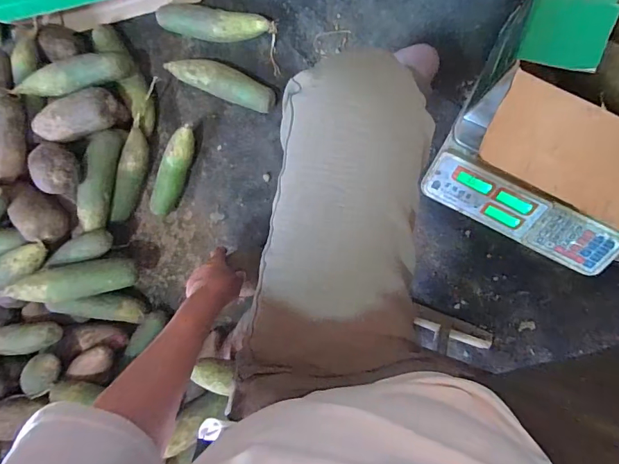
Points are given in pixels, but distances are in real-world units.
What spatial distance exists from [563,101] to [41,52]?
83.6cm

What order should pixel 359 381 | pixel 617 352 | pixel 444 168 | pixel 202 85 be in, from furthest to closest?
pixel 202 85
pixel 444 168
pixel 617 352
pixel 359 381

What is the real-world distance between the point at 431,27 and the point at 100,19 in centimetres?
61.8

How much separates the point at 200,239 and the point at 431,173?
440mm

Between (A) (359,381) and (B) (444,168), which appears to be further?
(B) (444,168)

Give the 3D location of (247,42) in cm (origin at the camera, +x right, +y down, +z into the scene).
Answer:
(-11.3, -35.1, 77.4)

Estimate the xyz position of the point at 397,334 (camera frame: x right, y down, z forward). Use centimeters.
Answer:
(8.2, 9.3, 38.5)

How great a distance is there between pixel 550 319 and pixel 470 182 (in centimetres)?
28.3

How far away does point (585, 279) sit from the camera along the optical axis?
2.297ft

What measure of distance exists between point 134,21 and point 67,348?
61.5 centimetres

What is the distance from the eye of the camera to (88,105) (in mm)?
699

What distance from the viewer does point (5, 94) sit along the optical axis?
2.325 ft

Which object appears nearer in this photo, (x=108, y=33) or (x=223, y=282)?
(x=223, y=282)

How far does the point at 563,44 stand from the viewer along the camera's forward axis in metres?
0.372

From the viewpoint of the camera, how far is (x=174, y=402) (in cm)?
43.4

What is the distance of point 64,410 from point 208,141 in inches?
21.90

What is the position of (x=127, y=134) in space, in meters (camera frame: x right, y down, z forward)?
(-0.329, -0.179, 0.775)

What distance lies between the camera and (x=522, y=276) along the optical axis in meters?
0.728

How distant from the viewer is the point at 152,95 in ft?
2.555

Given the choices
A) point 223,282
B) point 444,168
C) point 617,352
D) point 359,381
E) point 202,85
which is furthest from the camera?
point 202,85

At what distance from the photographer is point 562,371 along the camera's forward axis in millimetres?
469

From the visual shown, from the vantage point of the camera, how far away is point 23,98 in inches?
28.74

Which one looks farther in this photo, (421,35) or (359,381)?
(421,35)
